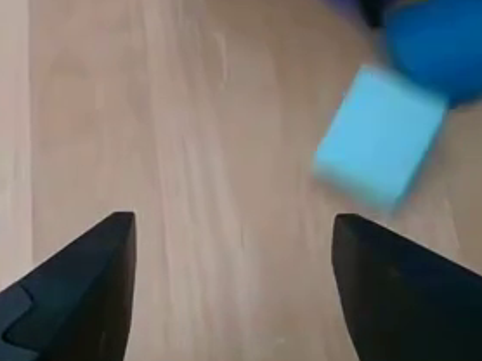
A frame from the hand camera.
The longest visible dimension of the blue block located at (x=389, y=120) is 4.0 cm.
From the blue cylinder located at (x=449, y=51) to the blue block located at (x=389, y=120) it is 2.8 cm.
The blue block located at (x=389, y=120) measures 2.9 cm across.
